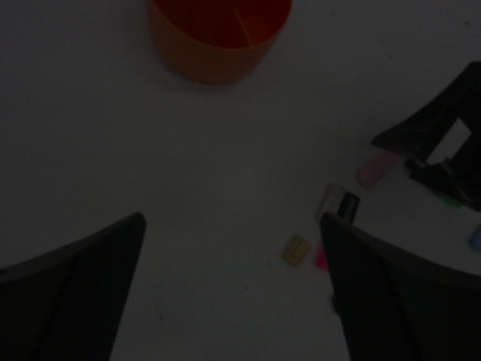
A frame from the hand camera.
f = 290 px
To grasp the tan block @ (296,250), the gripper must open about 2.5 cm.
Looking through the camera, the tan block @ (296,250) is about 35.0 cm away.
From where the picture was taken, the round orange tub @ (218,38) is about 32.2 cm away.
